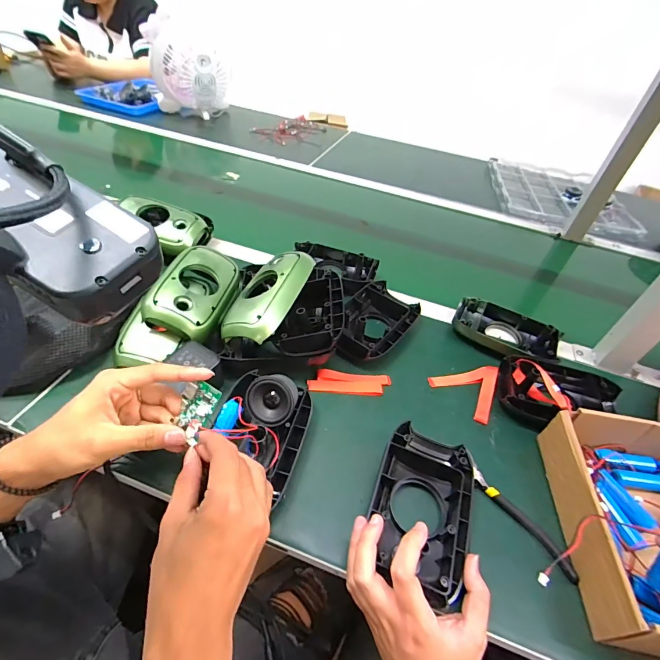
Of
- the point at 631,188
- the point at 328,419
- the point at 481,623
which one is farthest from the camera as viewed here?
the point at 631,188

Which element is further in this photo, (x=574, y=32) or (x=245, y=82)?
(x=245, y=82)

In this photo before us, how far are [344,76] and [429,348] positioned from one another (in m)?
2.218

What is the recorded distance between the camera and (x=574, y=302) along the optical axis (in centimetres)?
74.3

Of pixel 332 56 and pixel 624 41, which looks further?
pixel 332 56

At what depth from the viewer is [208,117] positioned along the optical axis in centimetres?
119.1

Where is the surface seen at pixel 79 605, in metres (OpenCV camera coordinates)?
(-0.307, 0.337, 0.455)

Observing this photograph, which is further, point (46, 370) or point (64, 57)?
point (64, 57)

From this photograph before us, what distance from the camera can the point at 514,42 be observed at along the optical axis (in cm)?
146.5

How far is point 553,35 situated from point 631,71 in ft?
1.394

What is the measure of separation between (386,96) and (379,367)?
2096mm

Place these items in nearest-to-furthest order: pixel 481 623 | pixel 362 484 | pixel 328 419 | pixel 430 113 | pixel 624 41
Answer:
pixel 481 623, pixel 362 484, pixel 328 419, pixel 624 41, pixel 430 113

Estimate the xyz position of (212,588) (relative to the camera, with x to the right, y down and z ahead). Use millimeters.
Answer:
(-77, 171, 246)

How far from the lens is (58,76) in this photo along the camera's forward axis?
1254 millimetres

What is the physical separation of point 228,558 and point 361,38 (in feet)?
8.287

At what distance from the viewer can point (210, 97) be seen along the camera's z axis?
1149mm

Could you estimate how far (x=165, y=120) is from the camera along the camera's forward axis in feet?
3.884

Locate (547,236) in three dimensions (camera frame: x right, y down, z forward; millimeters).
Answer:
(512, -221, 874)

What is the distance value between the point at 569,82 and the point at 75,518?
69.06 inches

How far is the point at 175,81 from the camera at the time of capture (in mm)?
1126

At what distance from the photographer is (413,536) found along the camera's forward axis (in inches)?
12.29

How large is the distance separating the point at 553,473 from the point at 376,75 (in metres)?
2.299

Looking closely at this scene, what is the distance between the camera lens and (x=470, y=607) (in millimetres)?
317
